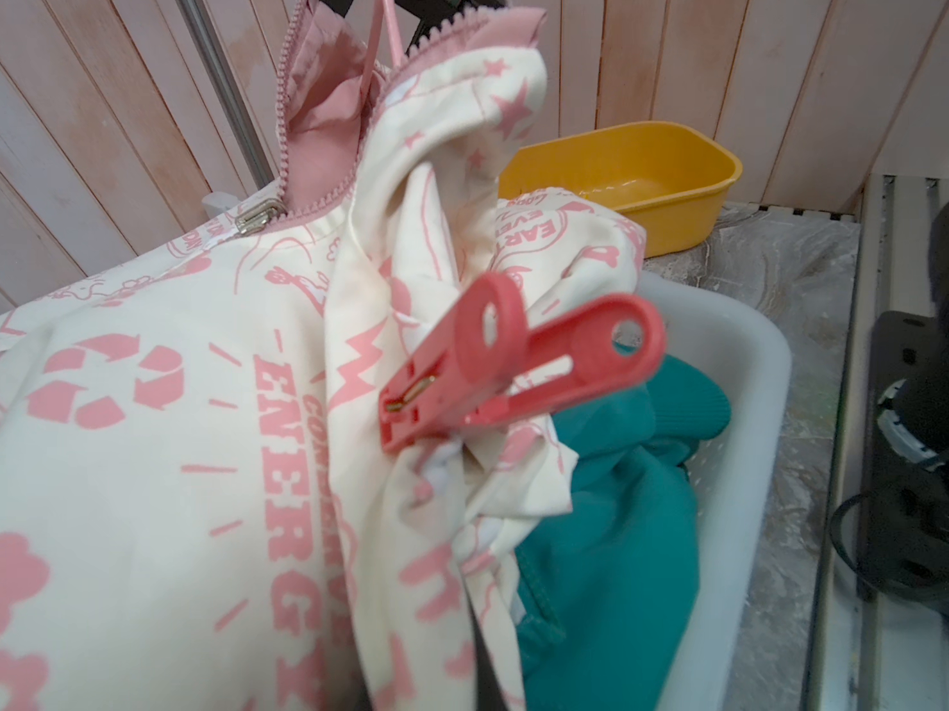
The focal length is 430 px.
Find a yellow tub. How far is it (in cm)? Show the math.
Pixel: (653, 170)
Edges: (546, 142), (718, 212)
Apparent size = sqrt((718 - 546)^2 + (212 - 142)^2) = 186 px
Real size ≈ 18.8 cm
Distance = focal length * real size / apparent size = 430 * 18.8 / 186 = 43.5 cm
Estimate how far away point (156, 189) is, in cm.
59.1
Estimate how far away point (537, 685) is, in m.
0.113
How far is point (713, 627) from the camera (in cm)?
12.1
